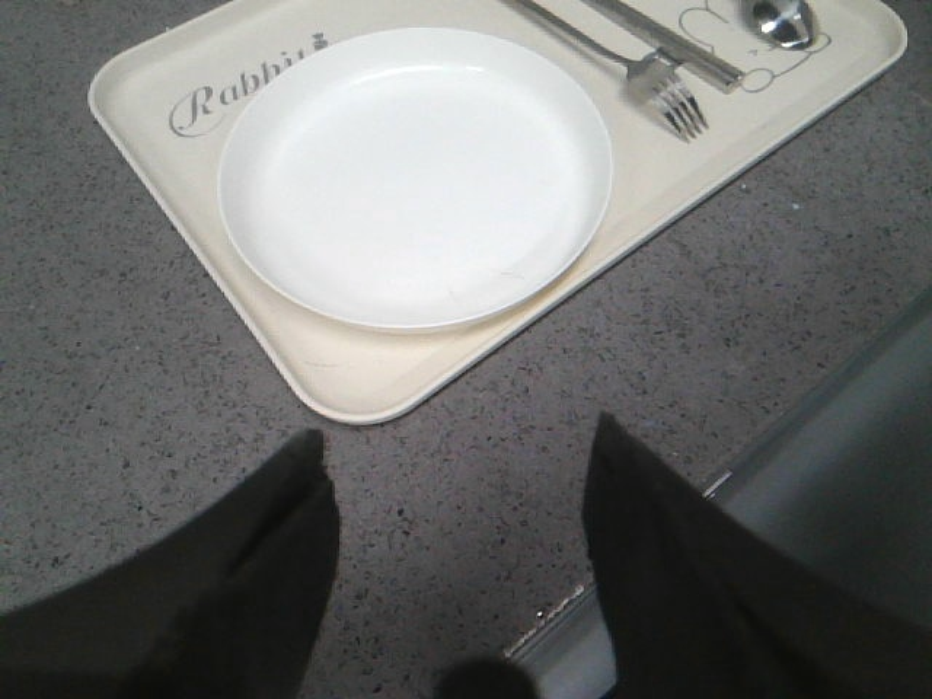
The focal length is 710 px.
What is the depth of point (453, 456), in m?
0.282
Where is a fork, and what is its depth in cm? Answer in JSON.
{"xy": [656, 83], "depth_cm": 36.3}
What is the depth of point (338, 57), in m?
0.376
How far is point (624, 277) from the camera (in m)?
0.323
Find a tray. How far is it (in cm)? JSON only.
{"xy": [169, 98], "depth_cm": 38.7}
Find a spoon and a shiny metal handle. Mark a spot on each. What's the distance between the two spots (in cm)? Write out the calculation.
Spoon: at (784, 32), depth ≈ 39.6 cm
Shiny metal handle: at (717, 72), depth ≈ 38.5 cm
Difference in the image plane ≈ 4.7 cm
Depth difference = 39.6 − 38.5 = 1.1 cm
Total distance = √(difference in the image plane² + depth difference²) = √(4.7² + 1.1²) = 4.8 cm
